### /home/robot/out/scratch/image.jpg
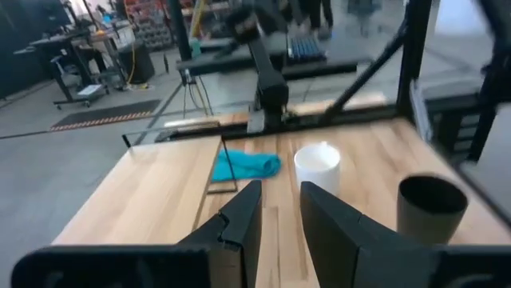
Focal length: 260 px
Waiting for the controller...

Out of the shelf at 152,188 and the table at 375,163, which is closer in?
the shelf
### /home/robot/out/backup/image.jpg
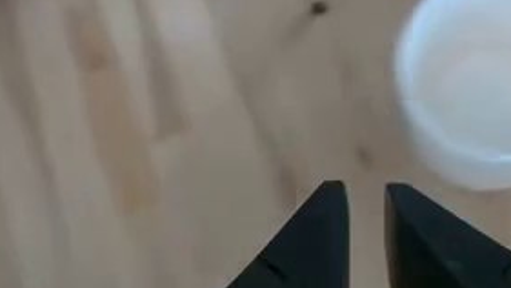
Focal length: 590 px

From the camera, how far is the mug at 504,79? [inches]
approximately 10.7 inches
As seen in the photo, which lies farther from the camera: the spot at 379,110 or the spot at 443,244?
the spot at 379,110
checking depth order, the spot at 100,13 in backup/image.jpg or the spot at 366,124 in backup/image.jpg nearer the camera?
the spot at 366,124 in backup/image.jpg
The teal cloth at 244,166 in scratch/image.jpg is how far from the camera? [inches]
approximately 25.2 inches
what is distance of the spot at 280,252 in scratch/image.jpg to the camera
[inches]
approximately 17.5 inches
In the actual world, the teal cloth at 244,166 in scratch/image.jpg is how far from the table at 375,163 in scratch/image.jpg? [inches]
approximately 12.0 inches
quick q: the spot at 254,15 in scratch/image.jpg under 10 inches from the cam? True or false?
false
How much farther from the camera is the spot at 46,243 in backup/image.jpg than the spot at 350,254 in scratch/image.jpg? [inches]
18.6 inches
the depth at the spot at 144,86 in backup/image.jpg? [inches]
approximately 21.8 inches
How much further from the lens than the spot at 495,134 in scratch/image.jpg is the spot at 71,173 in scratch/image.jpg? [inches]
approximately 25.0 inches
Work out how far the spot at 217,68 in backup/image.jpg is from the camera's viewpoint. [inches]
approximately 21.2 inches
